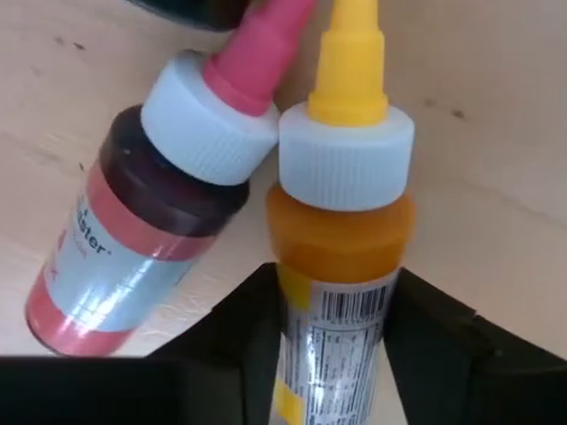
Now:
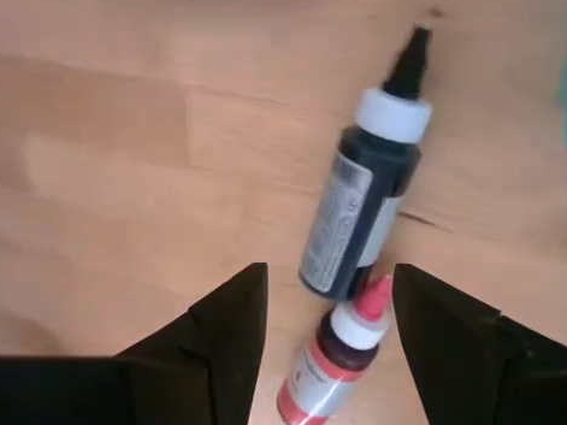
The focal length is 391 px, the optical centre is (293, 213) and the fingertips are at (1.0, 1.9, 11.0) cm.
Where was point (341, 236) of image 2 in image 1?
out of view
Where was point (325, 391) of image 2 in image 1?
[118, 278]
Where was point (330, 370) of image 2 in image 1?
[131, 230]
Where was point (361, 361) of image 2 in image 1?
[210, 212]
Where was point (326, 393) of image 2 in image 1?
[123, 281]
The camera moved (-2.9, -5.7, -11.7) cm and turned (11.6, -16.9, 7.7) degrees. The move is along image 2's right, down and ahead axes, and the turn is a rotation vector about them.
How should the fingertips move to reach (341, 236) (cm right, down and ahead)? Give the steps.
Match in image 1: out of view, so can't triangulate
Estimated depth ≈ 16.8 cm
Right of the camera = (x − centre x) × depth / focal length = (341 − 293) × 16.8 / 391 = 2.1 cm
Down from the camera = (y − centre y) × depth / focal length = (236 − 213) × 16.8 / 391 = 1.0 cm
From the fingertips = (right, down, depth) − fingertips = (2.1, 1.0, 16.8) − (1.0, 1.9, 11.0) = (1.1, -0.9, 5.8) cm
If I closed now, would that point be between the fingertips? no
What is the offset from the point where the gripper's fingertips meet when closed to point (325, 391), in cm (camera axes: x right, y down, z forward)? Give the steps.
Match in image 1: (118, 278)
Lens distortion: small
Corrected for the turn = (118, 278) rotated by (-11.6, 16.9, -7.7) degrees = (252, 370)
Disparity in x = 252 − 325 = -73 px
Pixels from centre = 252 − 293 = -41 px
Depth = (focal length × move right − pixels from centre × move ahead) / disparity = (391 × (-2.9) − (-41) × (-11.7)) / (-73) = (-1133.9 − 479.7) / (-73) = -1613.6 / (-73) = 22.1 cm
Right of the camera = (x − centre x) × depth / focal length = (325 − 293) × 22.1 / 391 = 1.8 cm
Down from the camera = (y − centre y) × depth / focal length = (391 − 213) × 22.1 / 391 = 10.1 cm
From the fingertips = (right, down, depth) − fingertips = (1.8, 10.1, 22.1) − (1.0, 1.9, 11.0) = (0.8, 8.2, 11.1) cm
If I closed now, would that point be between the fingertips? no
